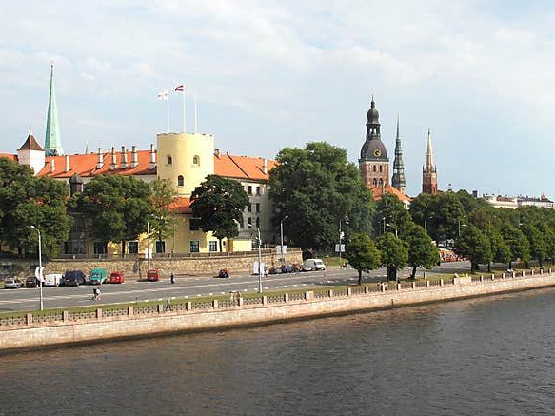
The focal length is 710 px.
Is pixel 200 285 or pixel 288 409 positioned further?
pixel 200 285

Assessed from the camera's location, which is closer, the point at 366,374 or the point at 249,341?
the point at 366,374

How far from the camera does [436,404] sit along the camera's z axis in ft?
119

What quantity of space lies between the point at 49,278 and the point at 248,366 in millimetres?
40320

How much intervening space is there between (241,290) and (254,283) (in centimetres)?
815

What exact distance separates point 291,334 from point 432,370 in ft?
52.8

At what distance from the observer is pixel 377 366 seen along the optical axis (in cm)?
4511

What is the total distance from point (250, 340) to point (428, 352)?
536 inches

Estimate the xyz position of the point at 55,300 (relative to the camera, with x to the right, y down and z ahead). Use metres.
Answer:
(-19.28, 8.05, 63.80)

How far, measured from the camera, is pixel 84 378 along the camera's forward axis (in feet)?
138

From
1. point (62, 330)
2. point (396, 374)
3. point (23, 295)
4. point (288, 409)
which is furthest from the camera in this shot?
point (23, 295)

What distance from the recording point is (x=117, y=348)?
51.3 meters

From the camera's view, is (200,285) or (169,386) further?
(200,285)

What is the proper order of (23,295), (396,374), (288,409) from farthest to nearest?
(23,295)
(396,374)
(288,409)

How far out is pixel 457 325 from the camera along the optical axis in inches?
2480

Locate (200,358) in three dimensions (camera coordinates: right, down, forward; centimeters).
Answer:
(-507, 996, 4794)

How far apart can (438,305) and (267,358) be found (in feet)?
118

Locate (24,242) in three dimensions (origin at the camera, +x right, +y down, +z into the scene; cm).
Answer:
(-2826, 382, 8192)

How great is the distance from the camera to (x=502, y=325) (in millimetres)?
62605

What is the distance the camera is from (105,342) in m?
53.1

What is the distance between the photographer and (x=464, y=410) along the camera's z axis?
115 feet

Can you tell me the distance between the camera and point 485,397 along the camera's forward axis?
37202 millimetres

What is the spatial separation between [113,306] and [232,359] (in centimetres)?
1435
